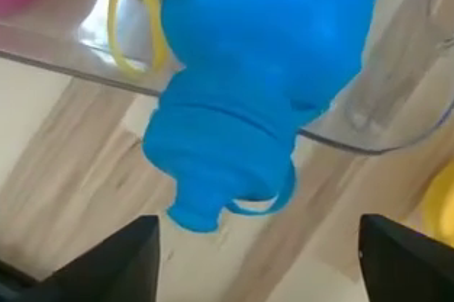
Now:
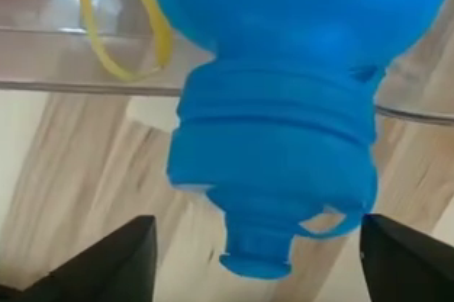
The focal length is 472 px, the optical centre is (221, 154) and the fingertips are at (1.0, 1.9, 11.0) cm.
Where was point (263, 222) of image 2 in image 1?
[207, 188]
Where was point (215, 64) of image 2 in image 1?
[195, 74]
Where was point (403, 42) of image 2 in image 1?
[331, 89]
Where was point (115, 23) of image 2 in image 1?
[128, 43]
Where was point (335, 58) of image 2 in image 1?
[276, 87]
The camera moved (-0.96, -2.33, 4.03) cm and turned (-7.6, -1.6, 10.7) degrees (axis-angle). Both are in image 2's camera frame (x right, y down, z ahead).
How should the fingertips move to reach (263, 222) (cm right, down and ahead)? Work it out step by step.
Match in image 1: (207, 188)
Lens distortion: small
Without the rotation = (207, 188) rotated by (7.6, 1.6, -10.7) degrees = (221, 126)
Shift in y = 126 - 222 = -96 px
Pixels from centre = 126 - 154 = -28 px
Depth = (focal length * move down - pixels from centre * move ahead) / shift = (472 * (-2.33) - (-28) * 4.03) / (-96) = (-1099.76 - (-112.84)) / (-96) = -986.92 / (-96) = 10.3 cm
Right of the camera = (x - centre x) * depth / focal length = (263 - 221) * 10.3 / 472 = 0.9 cm
Down from the camera = (y - centre y) * depth / focal length = (222 - 154) * 10.3 / 472 = 1.5 cm
From the fingertips = (right, down, depth) - fingertips = (0.9, 1.5, 10.3) - (1.0, 1.9, 11.0) = (-0.1, -0.4, -0.7) cm
Would closing now pinch that exact spot? yes
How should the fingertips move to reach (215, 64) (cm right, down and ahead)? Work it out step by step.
Match in image 1: (195, 74)
Lens distortion: small
Without the rotation = (195, 74) rotated by (7.6, 1.6, -10.7) degrees = (187, 14)
Shift in y = 14 - 64 = -50 px
Pixels from centre = 14 - 154 = -140 px
Depth = (focal length * move down - pixels from centre * move ahead) / shift = (472 * (-2.33) - (-140) * 4.03) / (-50) = (-1099.76 - (-564.2)) / (-50) = -535.56 / (-50) = 10.7 cm
Right of the camera = (x - centre x) * depth / focal length = (215 - 221) * 10.7 / 472 = -0.1 cm
Down from the camera = (y - centre y) * depth / focal length = (64 - 154) * 10.7 / 472 = -2.0 cm
From the fingertips = (right, down, depth) - fingertips = (-0.1, -2.0, 10.7) - (1.0, 1.9, 11.0) = (-1.1, -3.9, -0.3) cm
Would closing now pinch that exact spot? no
